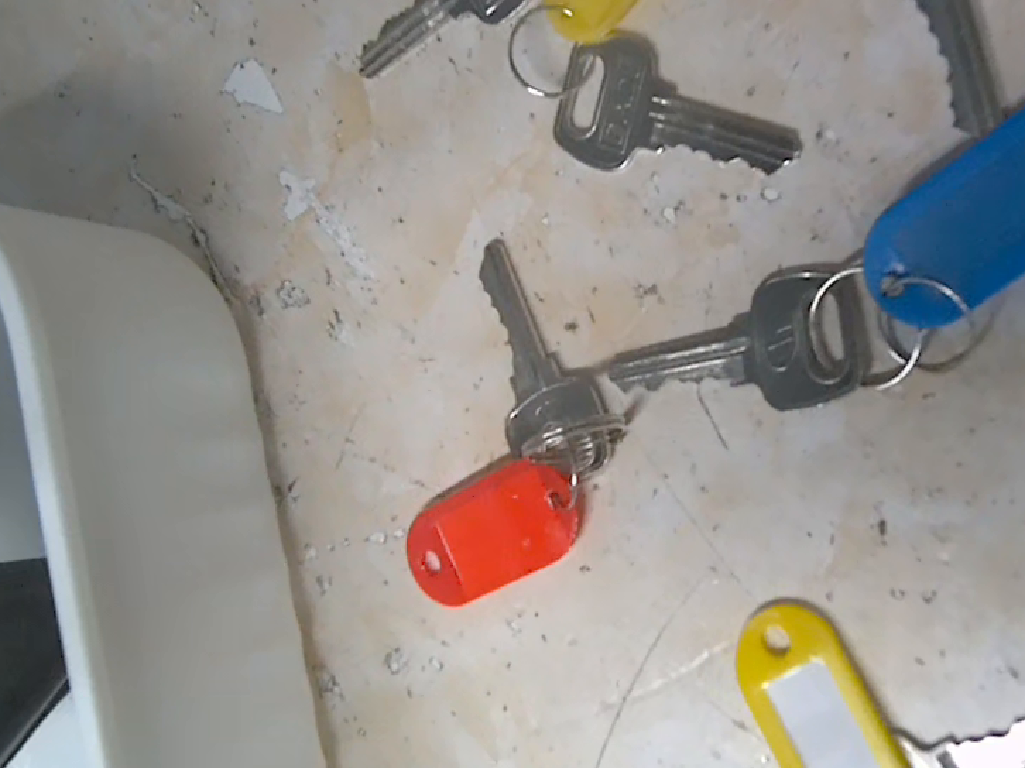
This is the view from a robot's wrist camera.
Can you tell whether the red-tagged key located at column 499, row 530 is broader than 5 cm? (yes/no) No
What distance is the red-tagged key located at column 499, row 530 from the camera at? 208 mm
